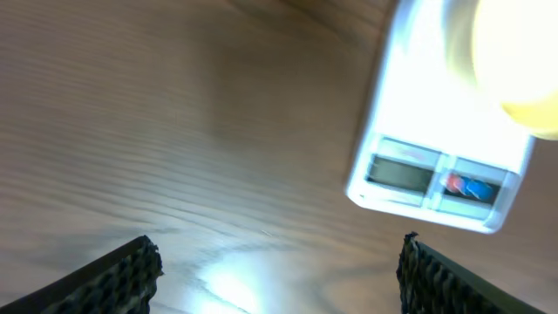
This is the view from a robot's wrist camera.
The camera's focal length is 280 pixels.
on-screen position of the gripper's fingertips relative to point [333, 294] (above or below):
above
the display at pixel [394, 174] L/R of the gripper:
right
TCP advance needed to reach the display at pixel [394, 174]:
14 cm
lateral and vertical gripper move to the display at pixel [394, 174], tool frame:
right 10 cm and down 5 cm
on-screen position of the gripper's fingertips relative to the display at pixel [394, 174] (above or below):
below
